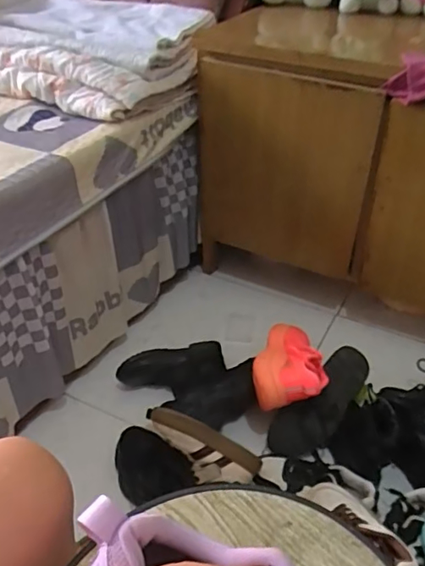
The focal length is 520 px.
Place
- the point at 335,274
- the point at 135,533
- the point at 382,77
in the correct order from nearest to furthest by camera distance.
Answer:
the point at 135,533 → the point at 382,77 → the point at 335,274

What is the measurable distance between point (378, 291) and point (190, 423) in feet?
1.687

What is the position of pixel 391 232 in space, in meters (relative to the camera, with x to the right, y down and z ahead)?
(0.343, -0.097, 0.991)

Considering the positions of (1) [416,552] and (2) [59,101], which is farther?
(2) [59,101]

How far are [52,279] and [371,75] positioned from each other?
0.628 m

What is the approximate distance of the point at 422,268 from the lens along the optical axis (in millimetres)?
1005

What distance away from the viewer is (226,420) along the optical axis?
939 mm

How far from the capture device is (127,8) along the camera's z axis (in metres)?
1.164

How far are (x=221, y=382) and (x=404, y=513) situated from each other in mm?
360

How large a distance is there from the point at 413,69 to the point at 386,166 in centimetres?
16.8

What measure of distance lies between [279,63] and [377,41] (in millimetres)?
374

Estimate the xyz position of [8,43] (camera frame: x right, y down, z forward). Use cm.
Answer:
(-39.8, -47.0, 105.3)

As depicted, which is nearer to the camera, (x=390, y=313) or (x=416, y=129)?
(x=416, y=129)

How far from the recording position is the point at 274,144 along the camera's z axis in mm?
1076

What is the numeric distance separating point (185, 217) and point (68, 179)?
37.4cm

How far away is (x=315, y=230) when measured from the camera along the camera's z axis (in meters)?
1.129

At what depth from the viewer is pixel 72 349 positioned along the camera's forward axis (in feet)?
3.276

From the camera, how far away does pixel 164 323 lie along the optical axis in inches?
46.21

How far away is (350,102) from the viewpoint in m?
0.907

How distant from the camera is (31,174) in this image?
2.665ft

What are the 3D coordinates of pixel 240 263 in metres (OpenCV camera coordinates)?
(0.068, -0.048, 1.284)

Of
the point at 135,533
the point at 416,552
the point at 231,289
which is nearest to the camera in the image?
the point at 135,533
